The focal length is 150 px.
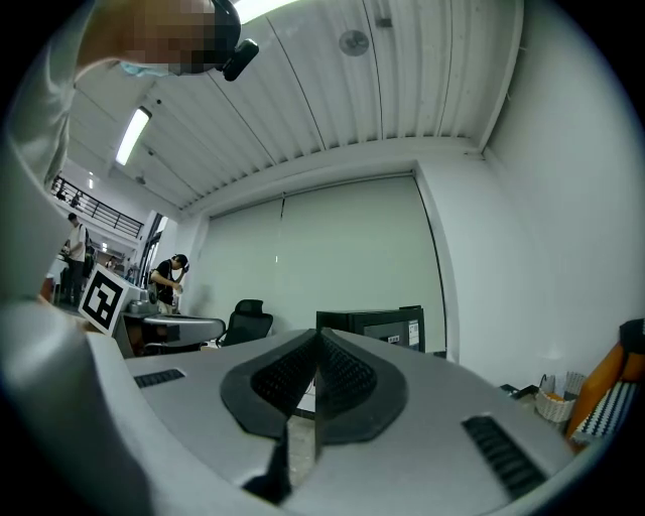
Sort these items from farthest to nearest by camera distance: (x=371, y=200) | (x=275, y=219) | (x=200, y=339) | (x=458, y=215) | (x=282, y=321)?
(x=275, y=219), (x=371, y=200), (x=282, y=321), (x=458, y=215), (x=200, y=339)

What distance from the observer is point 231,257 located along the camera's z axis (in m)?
2.042

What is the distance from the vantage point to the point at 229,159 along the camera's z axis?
181.5 centimetres

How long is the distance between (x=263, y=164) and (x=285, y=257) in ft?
4.786

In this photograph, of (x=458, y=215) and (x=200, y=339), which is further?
(x=458, y=215)

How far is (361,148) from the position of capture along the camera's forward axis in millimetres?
1644

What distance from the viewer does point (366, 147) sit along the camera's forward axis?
1.626 meters

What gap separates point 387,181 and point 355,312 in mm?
1793

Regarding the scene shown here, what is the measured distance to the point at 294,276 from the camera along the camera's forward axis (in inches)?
65.44

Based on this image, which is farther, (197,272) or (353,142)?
(197,272)

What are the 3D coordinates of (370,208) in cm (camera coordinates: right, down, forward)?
(54.3, -53.8, 166.9)

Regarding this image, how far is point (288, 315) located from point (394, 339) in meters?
1.258

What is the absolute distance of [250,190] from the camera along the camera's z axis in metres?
2.074

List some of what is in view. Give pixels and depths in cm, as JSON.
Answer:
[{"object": "fridge", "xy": [376, 327], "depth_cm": 50.0}]

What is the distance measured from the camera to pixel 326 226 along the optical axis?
5.750 ft

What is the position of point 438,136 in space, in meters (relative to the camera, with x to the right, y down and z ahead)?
(1.473, -1.507, 1.357)

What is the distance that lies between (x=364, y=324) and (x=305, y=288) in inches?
45.33

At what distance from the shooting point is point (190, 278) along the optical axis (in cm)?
212.0
